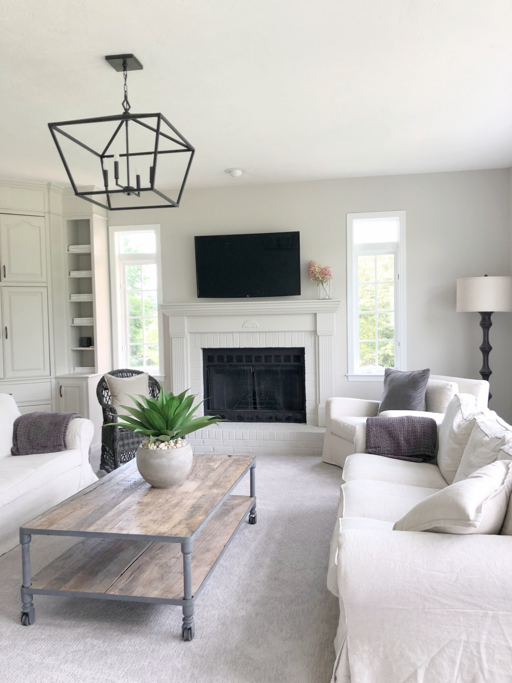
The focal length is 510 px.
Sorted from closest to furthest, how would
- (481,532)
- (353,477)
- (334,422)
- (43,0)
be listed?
(481,532), (43,0), (353,477), (334,422)

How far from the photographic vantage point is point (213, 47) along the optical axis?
2566 mm

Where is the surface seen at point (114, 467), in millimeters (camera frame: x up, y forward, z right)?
(-1033, 4164, -1161)

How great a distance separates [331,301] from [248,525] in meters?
2.54

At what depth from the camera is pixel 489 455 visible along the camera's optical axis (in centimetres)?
214

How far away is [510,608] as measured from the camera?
147 centimetres

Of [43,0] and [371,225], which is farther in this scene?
[371,225]

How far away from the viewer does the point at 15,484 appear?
2.88 m

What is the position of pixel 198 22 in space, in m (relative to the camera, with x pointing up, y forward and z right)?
(1.47, 2.34, -0.27)

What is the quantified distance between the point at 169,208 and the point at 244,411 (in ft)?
7.67

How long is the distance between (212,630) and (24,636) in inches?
29.9

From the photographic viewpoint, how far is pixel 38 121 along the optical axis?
136 inches

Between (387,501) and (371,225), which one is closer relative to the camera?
(387,501)

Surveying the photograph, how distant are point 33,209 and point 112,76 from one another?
2.61m

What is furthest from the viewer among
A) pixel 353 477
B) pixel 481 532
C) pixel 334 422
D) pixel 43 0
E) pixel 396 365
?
pixel 396 365

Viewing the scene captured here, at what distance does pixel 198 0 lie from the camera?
2172mm

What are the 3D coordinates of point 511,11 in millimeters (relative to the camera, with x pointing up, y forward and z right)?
(1485, 2293, 1150)

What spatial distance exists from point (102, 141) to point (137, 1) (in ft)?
6.03

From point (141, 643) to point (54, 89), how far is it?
2941 millimetres

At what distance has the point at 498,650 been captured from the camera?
4.84ft

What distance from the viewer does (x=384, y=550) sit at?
160cm

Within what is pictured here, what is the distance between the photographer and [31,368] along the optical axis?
16.6 feet

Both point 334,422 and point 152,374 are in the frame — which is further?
point 152,374
